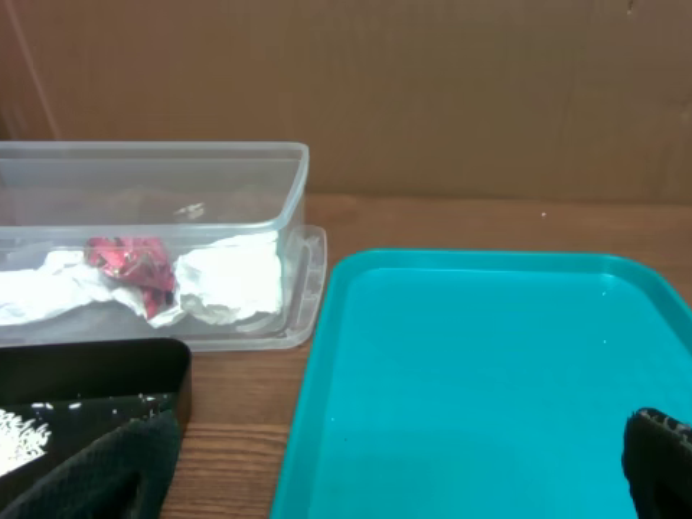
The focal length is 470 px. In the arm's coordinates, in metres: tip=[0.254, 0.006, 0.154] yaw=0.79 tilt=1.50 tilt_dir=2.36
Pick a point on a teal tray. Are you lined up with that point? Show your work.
Teal tray: pixel (493, 355)
Spot straight below the gripper: below the picture
Gap right in the picture ≈ 0.074 m
Gap up in the picture ≈ 0.206 m
Picture right, in the arm's axes = (cos(yaw), sin(yaw)) = (cos(0.79), sin(0.79)) = (0.704, 0.710)
Picture up, in the arm's axes = (-sin(yaw), cos(yaw)) = (-0.710, 0.704)
Move = gap right × picture right + gap up × picture up = 0.074 × (0.704, 0.710) + 0.206 × (-0.710, 0.704) = (-0.094, 0.198) m
Goal = tip + move = (0.254, 0.006) + (-0.094, 0.198) = (0.160, 0.204) m
Distance to move = √((-0.094)² + 0.198²) = 0.219 m
Lined up (within 0.02 m)? 0.219 ≥ 0.02, so no
